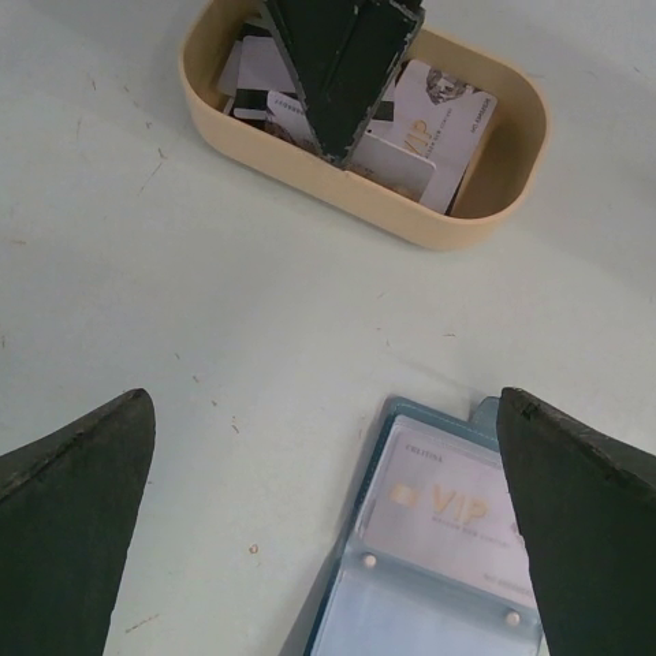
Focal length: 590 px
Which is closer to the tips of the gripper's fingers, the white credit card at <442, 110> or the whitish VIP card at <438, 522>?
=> The whitish VIP card.
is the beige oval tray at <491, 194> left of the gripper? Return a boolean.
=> False
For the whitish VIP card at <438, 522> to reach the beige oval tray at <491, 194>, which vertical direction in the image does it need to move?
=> Up.
